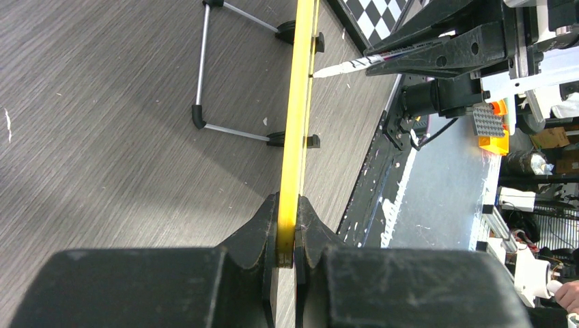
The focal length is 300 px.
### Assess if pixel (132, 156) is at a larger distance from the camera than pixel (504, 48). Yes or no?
yes

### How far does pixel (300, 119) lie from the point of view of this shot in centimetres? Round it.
11 cm

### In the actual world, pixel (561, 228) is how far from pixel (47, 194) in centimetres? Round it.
304 cm

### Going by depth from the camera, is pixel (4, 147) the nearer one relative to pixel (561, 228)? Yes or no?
yes

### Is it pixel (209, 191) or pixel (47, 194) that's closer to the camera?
pixel (47, 194)

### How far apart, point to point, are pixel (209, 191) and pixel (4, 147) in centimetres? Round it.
17 cm

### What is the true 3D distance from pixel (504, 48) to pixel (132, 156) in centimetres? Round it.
30 cm

